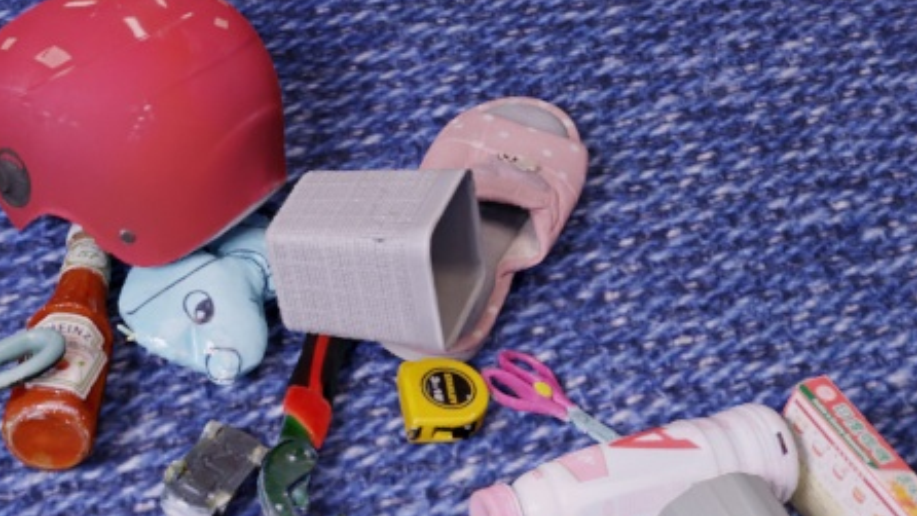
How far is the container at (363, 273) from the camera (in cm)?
119.0
